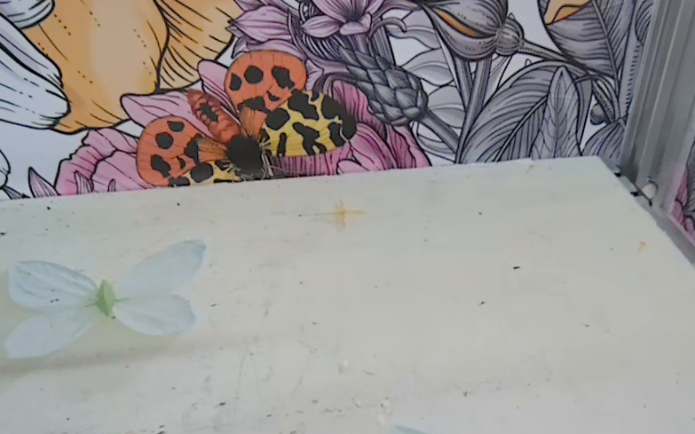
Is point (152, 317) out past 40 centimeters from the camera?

no

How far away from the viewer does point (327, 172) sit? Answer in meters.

around 0.478 meters

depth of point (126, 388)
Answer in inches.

around 11.0 inches

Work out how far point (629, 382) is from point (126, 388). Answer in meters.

around 0.234 meters

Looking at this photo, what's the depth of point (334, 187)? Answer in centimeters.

around 42.7 centimeters

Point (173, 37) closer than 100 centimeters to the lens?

yes

